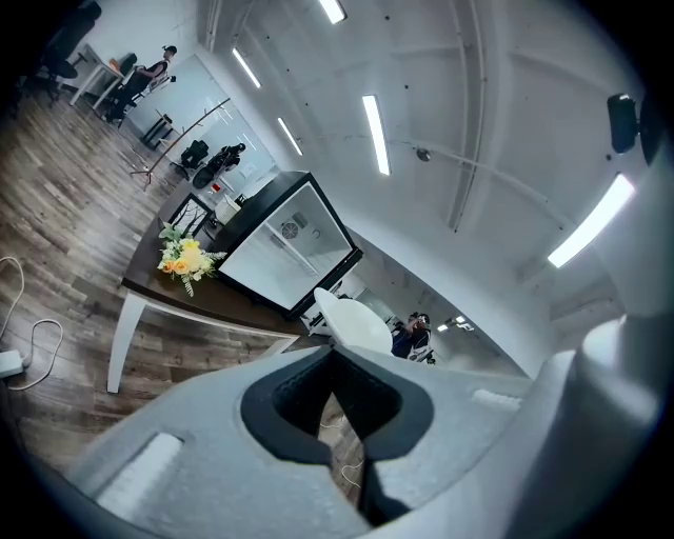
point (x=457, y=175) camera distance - 6.1 feet
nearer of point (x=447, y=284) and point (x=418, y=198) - Point (x=447, y=284)
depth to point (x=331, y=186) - 13.6 feet
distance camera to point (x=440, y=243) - 9.2 feet
